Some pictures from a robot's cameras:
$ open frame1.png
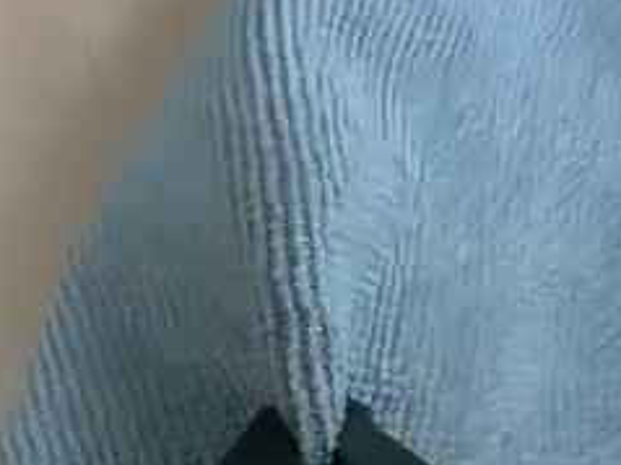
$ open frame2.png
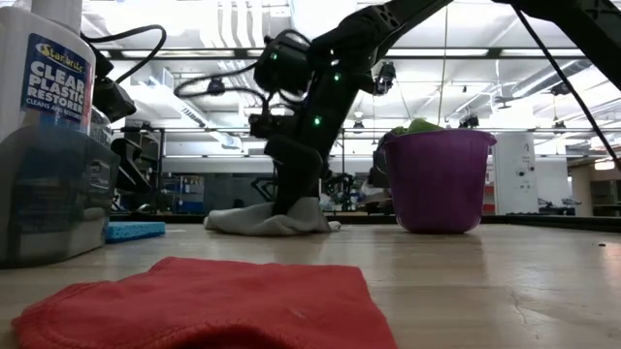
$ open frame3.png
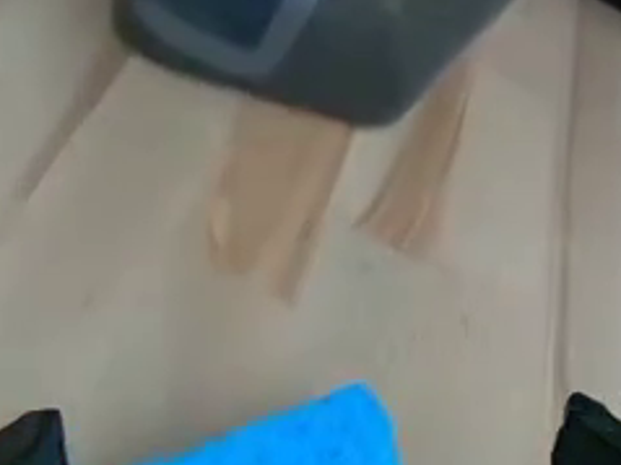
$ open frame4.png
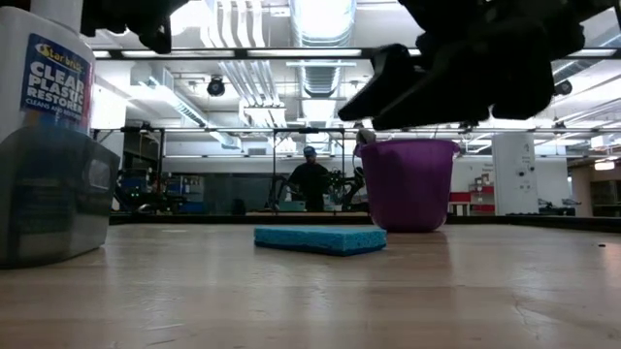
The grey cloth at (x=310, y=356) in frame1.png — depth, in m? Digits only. 0.104
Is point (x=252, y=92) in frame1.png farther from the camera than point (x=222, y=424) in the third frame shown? no
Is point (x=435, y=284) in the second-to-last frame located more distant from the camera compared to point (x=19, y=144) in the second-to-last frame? yes
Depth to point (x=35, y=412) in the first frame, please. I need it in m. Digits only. 0.115
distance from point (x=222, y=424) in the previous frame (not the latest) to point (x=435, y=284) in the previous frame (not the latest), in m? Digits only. 0.109
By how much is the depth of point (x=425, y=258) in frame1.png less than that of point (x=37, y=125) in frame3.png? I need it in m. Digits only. 0.136
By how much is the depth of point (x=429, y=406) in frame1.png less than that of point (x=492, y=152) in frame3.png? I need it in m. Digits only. 0.248
